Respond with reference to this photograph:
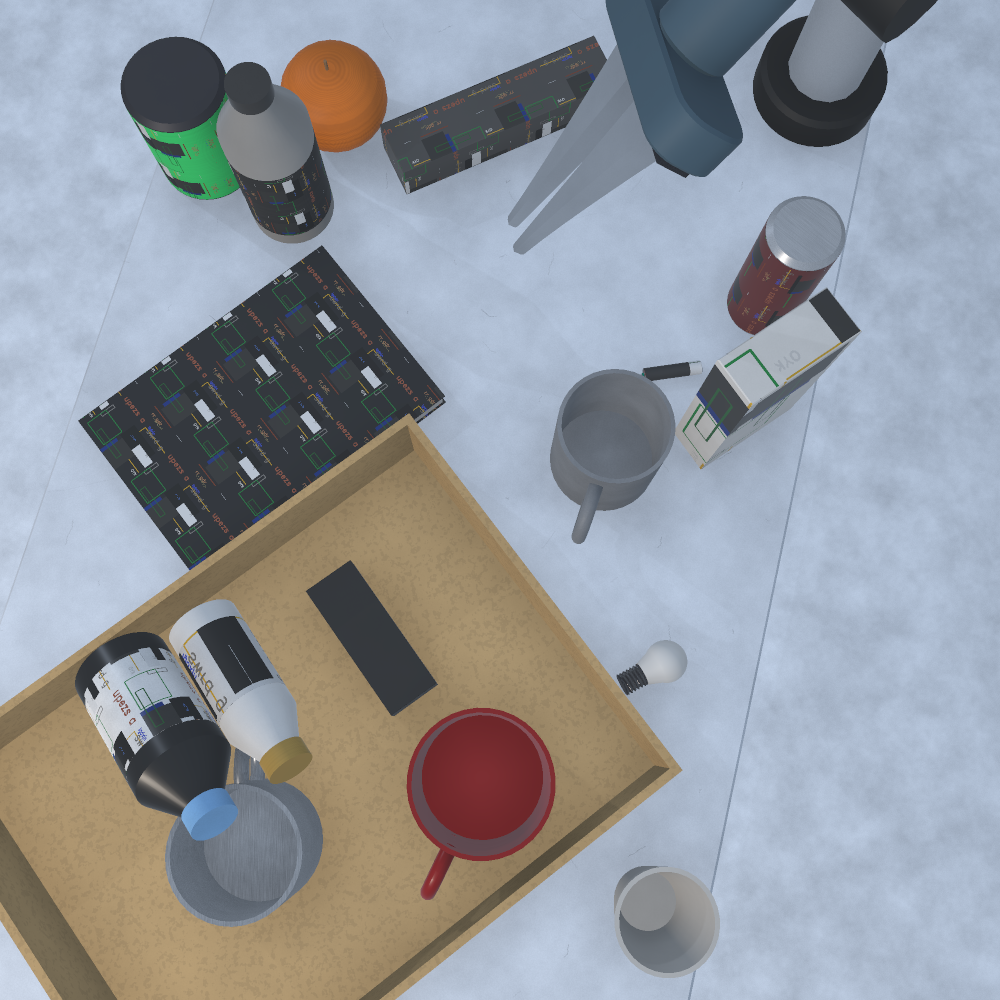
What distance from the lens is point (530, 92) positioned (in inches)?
34.30

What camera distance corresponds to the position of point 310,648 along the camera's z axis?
81.8 cm

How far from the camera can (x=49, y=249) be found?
1.548m

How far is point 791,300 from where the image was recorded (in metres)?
0.796

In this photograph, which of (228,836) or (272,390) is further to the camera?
(272,390)

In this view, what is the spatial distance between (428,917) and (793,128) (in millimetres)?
650

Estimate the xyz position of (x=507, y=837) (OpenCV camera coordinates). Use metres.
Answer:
(0.005, 0.229, 0.767)

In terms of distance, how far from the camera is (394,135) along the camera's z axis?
86.3 centimetres

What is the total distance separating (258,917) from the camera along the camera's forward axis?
696 millimetres

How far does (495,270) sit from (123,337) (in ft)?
0.953

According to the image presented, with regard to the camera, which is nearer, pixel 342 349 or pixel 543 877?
pixel 543 877

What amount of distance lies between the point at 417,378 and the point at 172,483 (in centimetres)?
19.5

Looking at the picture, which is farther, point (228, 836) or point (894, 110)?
point (894, 110)

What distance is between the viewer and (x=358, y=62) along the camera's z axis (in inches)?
33.05

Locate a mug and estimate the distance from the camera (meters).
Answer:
[479,788], 0.795 meters

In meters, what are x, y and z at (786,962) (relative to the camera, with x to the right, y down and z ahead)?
(0.347, 0.560, 1.370)

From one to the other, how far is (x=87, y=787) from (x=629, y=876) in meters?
0.382

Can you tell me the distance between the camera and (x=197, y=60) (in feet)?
2.603
